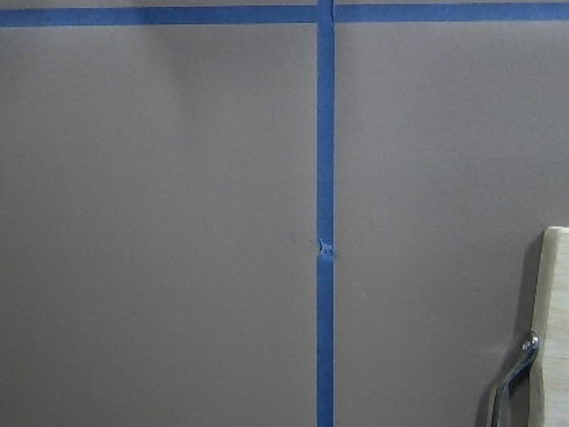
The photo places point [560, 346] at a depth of 359 millimetres.
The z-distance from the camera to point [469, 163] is 369 millimetres.
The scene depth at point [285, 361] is 374 millimetres.
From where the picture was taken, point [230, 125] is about 367 millimetres away.
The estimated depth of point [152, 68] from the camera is 366 millimetres.
